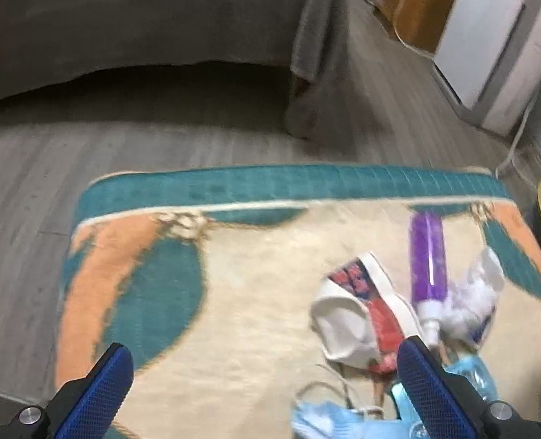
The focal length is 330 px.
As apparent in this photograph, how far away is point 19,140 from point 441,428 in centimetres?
97.5

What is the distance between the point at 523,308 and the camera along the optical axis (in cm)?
26.4

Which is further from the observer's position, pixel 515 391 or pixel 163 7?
pixel 163 7

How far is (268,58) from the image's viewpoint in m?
0.648

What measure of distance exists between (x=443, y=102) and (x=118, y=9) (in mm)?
1035

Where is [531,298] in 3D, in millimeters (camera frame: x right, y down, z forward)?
(286, 78, 270)

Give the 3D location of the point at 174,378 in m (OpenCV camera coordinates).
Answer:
(-0.068, 0.111, 0.205)

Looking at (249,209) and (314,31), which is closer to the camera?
(249,209)

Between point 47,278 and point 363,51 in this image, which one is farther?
point 363,51

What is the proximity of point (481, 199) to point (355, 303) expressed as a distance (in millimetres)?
248

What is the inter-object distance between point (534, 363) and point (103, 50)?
3.084 ft

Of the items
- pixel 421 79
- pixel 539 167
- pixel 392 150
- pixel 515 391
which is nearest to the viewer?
pixel 515 391

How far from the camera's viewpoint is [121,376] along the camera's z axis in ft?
0.298

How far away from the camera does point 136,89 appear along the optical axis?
0.819 m

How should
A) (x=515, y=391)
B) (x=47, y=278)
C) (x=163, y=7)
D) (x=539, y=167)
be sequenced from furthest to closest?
(x=539, y=167)
(x=163, y=7)
(x=47, y=278)
(x=515, y=391)

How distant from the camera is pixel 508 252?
30.5cm

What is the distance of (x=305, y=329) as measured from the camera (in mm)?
242

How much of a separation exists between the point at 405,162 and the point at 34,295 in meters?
0.834

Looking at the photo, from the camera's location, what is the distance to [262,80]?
35.43 inches

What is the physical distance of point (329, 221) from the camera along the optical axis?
302mm

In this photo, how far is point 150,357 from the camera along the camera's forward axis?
21.1cm

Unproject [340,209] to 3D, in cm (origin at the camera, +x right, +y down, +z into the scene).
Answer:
(6.7, -1.0, 31.0)

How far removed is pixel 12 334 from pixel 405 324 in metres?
0.567
